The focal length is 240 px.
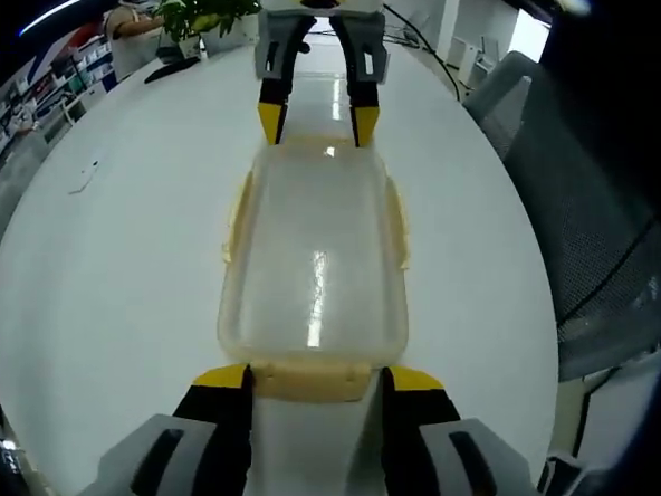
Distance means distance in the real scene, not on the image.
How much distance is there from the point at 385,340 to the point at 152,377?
0.499 ft

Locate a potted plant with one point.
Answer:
[206,5]

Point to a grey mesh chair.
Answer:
(591, 206)

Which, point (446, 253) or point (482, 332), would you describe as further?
point (446, 253)

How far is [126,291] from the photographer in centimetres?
12.9

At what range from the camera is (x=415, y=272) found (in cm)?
15.2

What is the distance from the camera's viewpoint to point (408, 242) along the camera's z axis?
16.0cm

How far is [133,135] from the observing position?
23.5cm

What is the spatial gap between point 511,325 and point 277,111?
0.250 meters

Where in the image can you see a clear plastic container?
(314, 260)

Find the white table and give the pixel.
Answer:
[111, 260]

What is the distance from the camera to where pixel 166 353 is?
11.3cm

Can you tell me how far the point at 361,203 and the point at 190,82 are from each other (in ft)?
1.514

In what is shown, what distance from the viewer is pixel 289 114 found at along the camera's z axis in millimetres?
238

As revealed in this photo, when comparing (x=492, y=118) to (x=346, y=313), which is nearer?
(x=346, y=313)

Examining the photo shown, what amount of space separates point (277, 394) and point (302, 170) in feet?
0.529

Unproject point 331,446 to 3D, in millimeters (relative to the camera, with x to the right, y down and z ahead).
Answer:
(2, 109, 96)

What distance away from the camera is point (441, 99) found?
30.8 cm

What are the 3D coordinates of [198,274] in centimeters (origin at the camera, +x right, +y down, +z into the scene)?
(-8.9, 1.7, 14.1)

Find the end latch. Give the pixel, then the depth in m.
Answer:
(312, 381), 0.105 m

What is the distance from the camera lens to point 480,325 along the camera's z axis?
135mm

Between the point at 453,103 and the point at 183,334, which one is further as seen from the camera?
the point at 453,103
